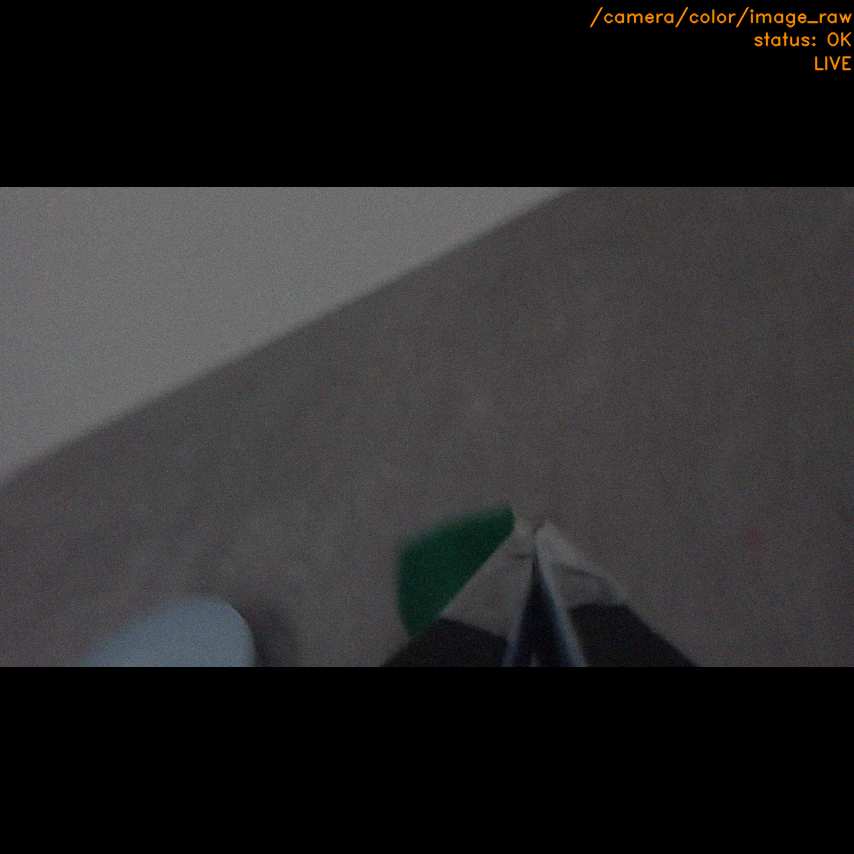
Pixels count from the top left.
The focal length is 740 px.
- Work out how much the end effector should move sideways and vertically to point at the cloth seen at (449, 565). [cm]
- Needs 4.0 centimeters left and 12.2 centimeters down to point at the cloth seen at (449, 565).
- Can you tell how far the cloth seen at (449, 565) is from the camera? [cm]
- Its depth is about 34.7 centimeters.
